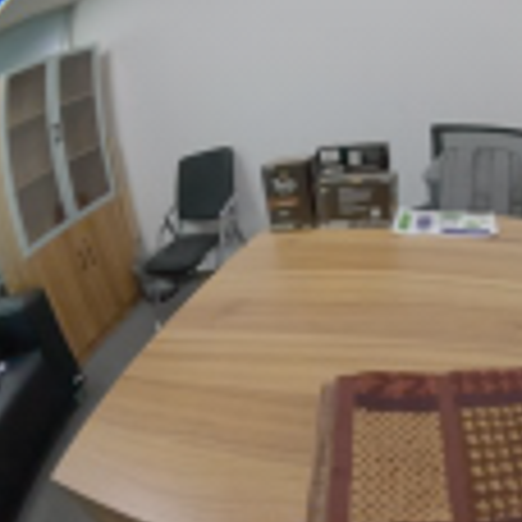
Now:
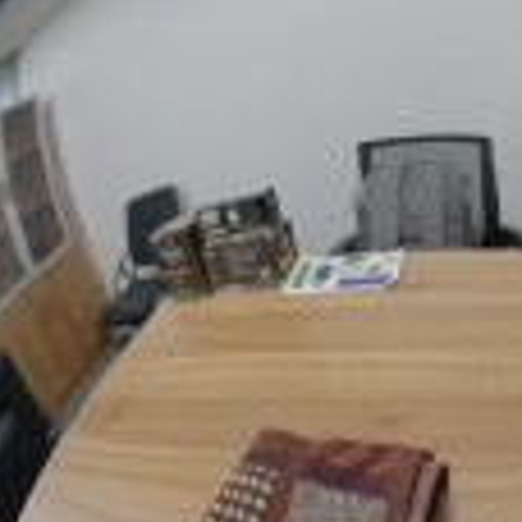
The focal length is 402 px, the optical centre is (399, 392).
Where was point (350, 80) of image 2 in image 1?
[418, 68]
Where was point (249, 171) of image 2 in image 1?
[310, 142]
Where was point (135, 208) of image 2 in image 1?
[185, 167]
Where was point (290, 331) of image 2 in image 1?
[409, 259]
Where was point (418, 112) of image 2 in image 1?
[479, 106]
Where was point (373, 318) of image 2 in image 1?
[482, 257]
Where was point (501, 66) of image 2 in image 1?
out of view
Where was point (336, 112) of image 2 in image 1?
[402, 96]
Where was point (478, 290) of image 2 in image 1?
out of view
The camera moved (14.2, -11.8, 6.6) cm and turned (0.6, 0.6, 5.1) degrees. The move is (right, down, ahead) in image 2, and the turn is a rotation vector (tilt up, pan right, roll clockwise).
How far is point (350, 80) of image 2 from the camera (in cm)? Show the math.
Same point in image 1: (418, 68)
Lens distortion: too large to triangulate
Estimated depth ≈ 124.9 cm
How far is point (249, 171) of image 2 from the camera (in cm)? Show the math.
Same point in image 1: (310, 142)
Lens distortion: too large to triangulate
Estimated depth ≈ 153.4 cm
